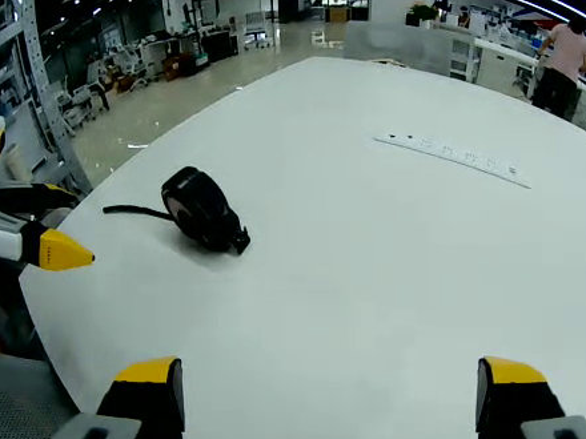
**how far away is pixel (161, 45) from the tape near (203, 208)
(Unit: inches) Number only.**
214.3

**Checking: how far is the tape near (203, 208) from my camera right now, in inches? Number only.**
11.1

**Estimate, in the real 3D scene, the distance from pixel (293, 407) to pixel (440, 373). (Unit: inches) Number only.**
5.1

